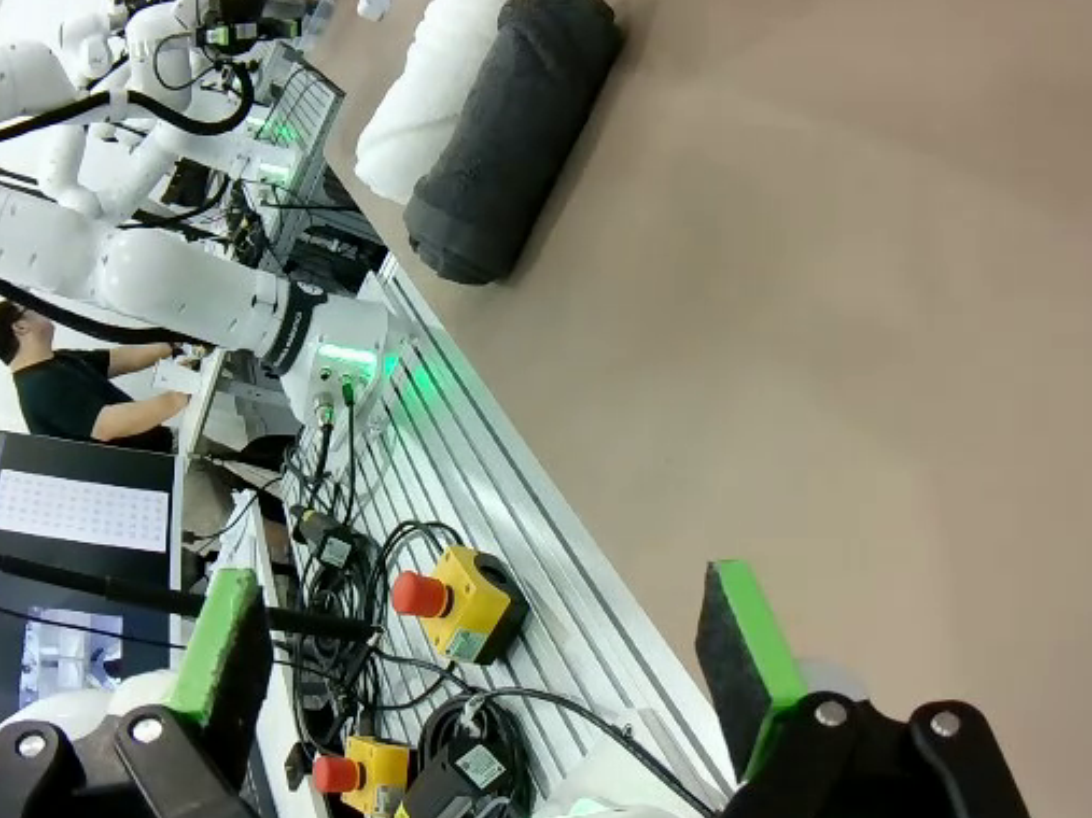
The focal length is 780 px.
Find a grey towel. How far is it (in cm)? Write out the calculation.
Location: (509, 132)
Endpoints: (463, 105), (569, 157)
Size in pixels = √((569 - 463)² + (157 - 105)²) = 118 px
Actual size ≈ 7.7 cm
Distance = focal length × actual size / size in pixels = 780 × 7.7 / 118 = 50.9 cm
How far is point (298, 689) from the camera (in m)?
0.937
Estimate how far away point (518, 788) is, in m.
0.566
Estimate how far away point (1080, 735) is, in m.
0.169
